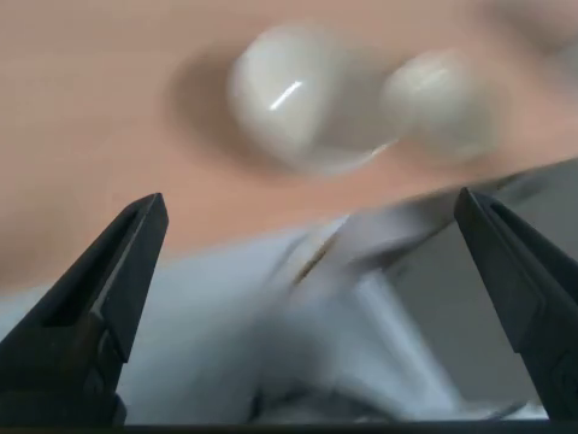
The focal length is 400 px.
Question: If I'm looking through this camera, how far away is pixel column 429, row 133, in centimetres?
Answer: 46.9

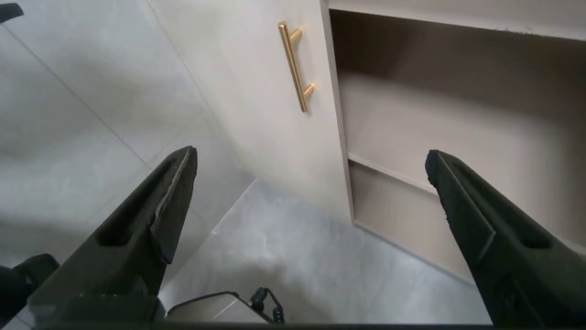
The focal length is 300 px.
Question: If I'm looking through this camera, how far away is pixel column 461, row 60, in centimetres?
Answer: 63.6

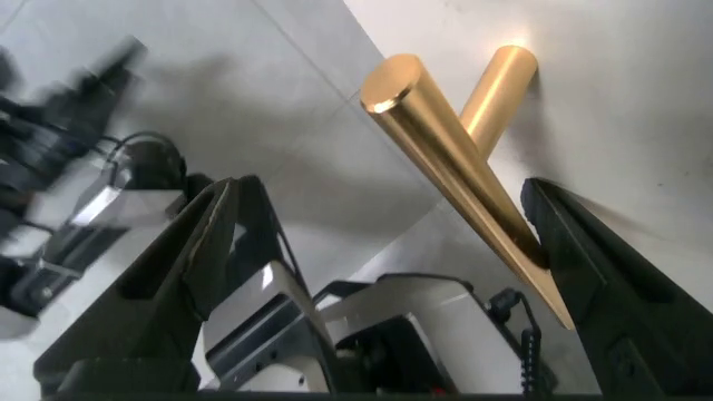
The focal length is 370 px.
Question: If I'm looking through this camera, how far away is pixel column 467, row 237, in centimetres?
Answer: 86.0

